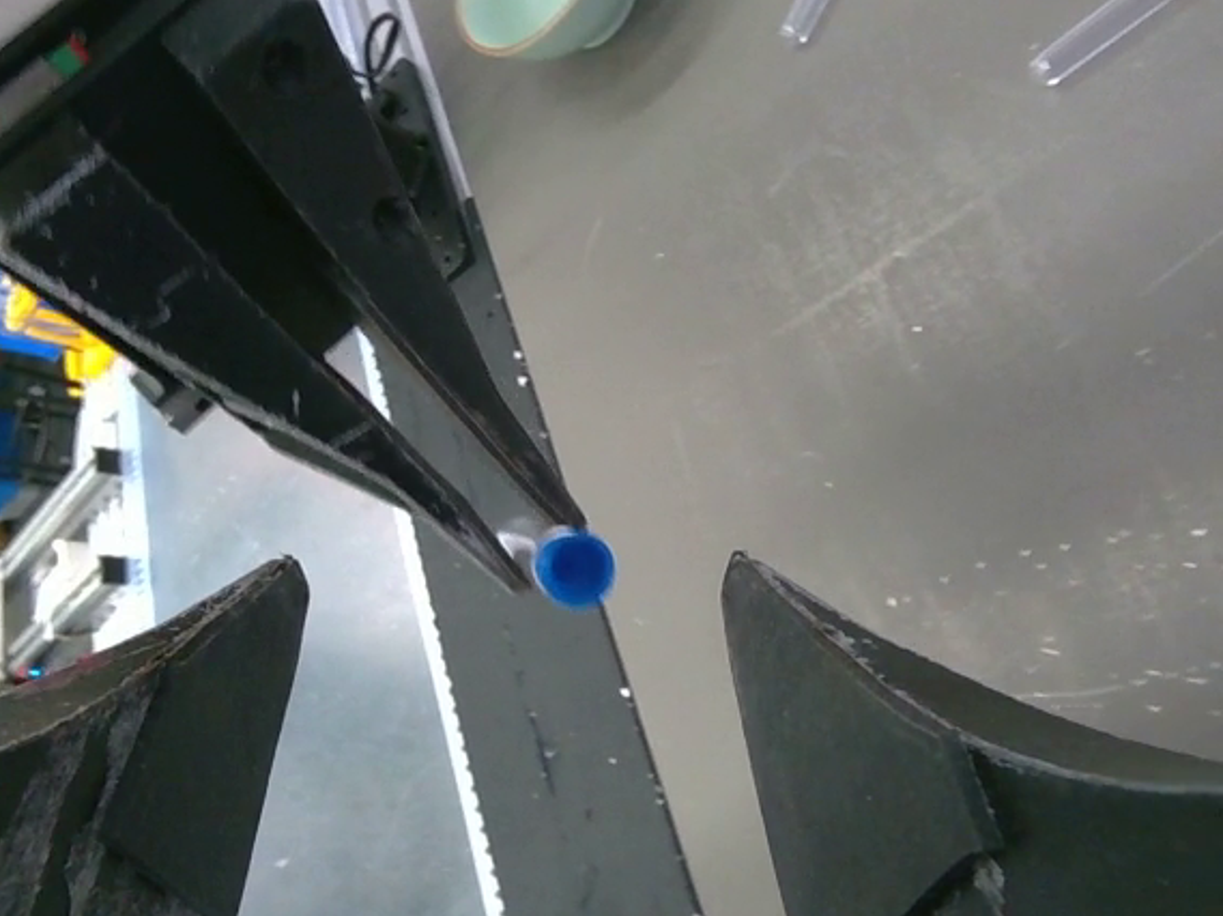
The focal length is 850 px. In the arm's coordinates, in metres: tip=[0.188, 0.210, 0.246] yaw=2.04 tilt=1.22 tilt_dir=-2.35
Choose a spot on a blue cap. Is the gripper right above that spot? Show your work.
Blue cap: at (574, 564)
Where the gripper would land: (521, 578)
Gap right in the image: about 0.010 m
Gap up in the image: about 0.003 m
Image right, in the arm's axes = (cos(yaw), sin(yaw)) = (cos(2.04), sin(2.04)) = (-0.452, 0.892)
Image up, in the arm's axes = (-sin(yaw), cos(yaw)) = (-0.892, -0.452)
Move = gap right * image right + gap up * image up = 0.010 * (-0.452, 0.892) + 0.003 * (-0.892, -0.452) = (-0.007, 0.008) m
Goal = tip + move = (0.188, 0.210) + (-0.007, 0.008) = (0.181, 0.218) m
Distance to move = sqrt((-0.007)^2 + 0.008^2) = 0.011 m
Lined up (within 0.02 m)? 0.011 < 0.02, so yes
